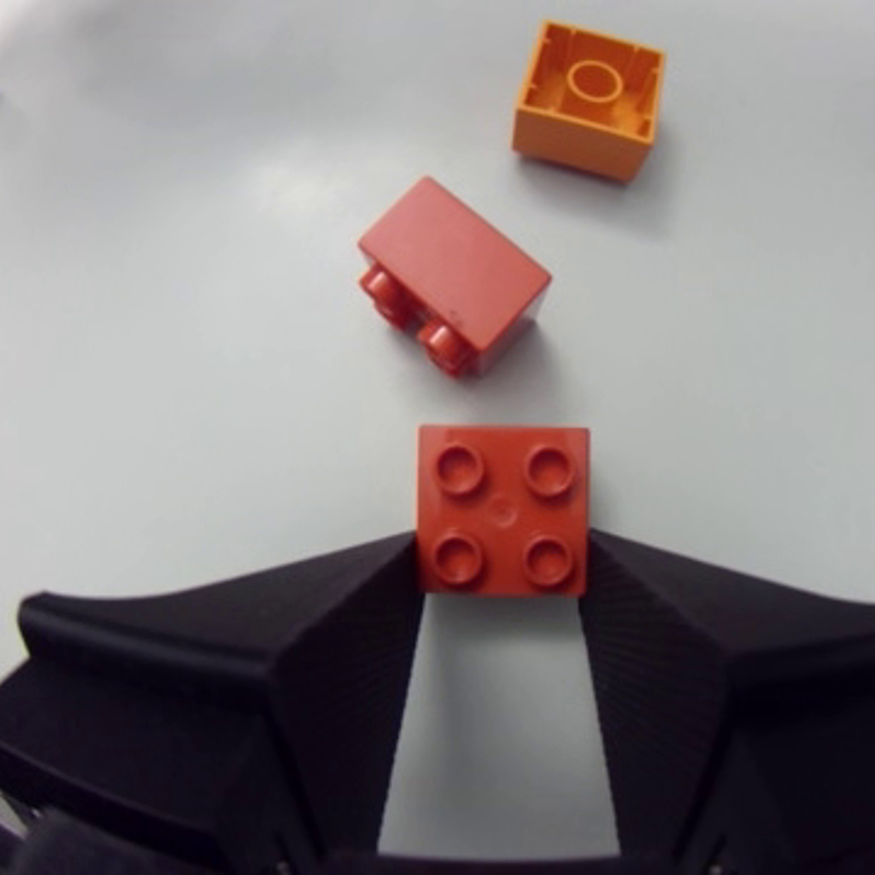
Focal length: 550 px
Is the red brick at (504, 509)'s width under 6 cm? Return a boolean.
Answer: true
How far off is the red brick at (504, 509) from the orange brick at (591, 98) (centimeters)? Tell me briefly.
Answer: approx 9.3 cm
